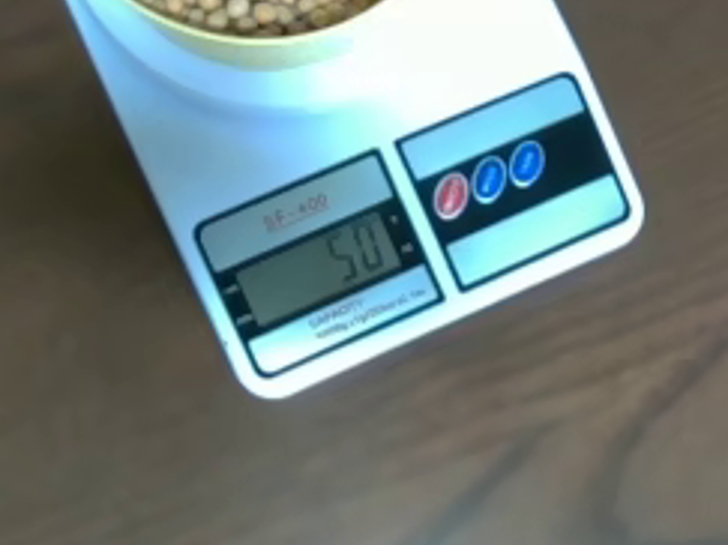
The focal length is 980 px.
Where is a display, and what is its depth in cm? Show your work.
Location: (346, 256)
Edges: (245, 301), (391, 238)
Size in the image = √((391 - 245)² + (301 - 238)²) = 159 px
True size ≈ 5.2 cm
Distance from the camera = focal length × true size / size in the image = 980 × 5.2 / 159 = 32.1 cm
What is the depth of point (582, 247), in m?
0.33
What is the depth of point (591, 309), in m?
0.35
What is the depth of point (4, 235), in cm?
33.0
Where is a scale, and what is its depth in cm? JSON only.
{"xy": [390, 181], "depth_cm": 32.5}
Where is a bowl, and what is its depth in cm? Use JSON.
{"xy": [277, 55], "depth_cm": 28.0}
